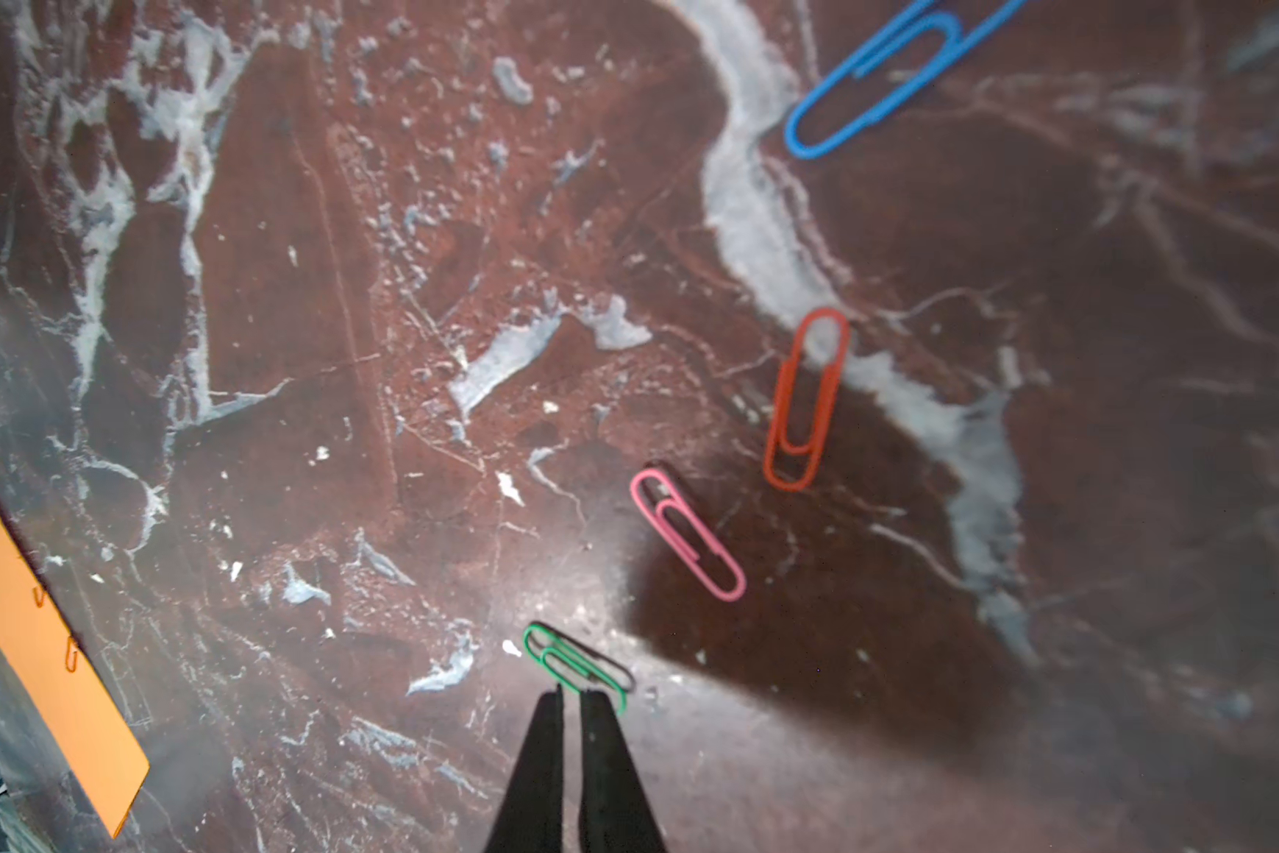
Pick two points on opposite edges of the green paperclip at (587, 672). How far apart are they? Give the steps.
Physical size ≈ 2.8 cm
Endpoints: (522, 636), (627, 694)
Size in the image = sqrt((627 - 522)^2 + (694 - 636)^2) = 120 px
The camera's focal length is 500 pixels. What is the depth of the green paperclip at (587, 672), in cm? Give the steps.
Distance from the camera = focal length * physical size / size in the image = 500 * 2.8 / 120 = 11.7 cm
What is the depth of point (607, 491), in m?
0.103
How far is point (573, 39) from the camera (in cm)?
8.6
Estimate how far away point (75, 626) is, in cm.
29.3
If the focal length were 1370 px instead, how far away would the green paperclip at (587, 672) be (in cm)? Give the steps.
Distance from the camera = focal length * physical size / size in the image = 1370 * 2.8 / 120 = 32.0 cm
